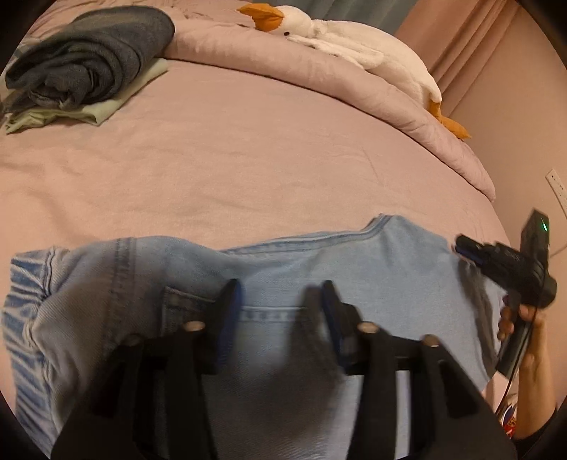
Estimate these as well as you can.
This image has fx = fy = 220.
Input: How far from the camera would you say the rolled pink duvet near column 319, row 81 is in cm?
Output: 35.1cm
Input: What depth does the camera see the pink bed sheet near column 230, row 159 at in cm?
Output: 18.7cm
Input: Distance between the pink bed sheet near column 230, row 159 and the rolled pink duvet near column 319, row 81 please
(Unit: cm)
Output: 30.6cm
